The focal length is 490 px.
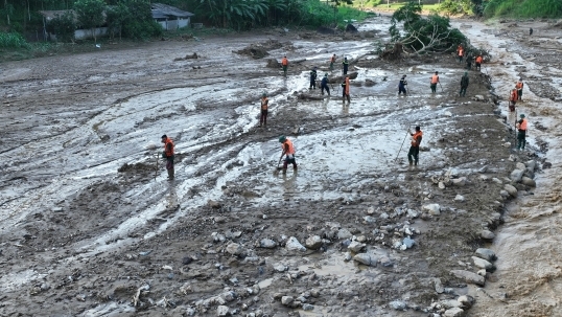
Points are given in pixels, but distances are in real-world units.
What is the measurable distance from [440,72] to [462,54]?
3.84m

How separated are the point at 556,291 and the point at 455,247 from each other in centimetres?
189

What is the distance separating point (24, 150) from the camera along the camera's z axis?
1574 cm

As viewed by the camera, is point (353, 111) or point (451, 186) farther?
point (353, 111)

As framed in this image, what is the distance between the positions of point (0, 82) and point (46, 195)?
16770 mm

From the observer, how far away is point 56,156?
49.9ft

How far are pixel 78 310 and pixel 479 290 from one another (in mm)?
6603

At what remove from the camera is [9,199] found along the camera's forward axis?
12.1 meters

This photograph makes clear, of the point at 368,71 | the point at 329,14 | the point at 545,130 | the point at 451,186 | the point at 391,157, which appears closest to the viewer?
the point at 451,186

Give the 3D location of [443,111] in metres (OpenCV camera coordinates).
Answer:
(6.78, -1.95, 20.08)

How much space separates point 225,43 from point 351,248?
38.2 m

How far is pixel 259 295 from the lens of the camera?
7964 millimetres

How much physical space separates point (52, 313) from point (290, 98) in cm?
1663

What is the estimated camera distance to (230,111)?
20.6 metres

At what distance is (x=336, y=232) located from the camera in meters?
9.91

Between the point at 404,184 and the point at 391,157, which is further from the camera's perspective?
the point at 391,157

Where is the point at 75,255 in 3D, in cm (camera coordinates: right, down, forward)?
(-389, 186, 934)

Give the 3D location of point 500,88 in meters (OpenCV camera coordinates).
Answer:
(11.46, -3.64, 25.05)

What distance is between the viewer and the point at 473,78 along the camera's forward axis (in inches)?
1034

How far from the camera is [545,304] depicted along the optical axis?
7.72 m

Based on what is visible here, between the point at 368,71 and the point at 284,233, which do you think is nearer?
the point at 284,233

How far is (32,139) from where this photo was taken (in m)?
16.7

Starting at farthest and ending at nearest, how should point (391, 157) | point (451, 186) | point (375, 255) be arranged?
point (391, 157) → point (451, 186) → point (375, 255)
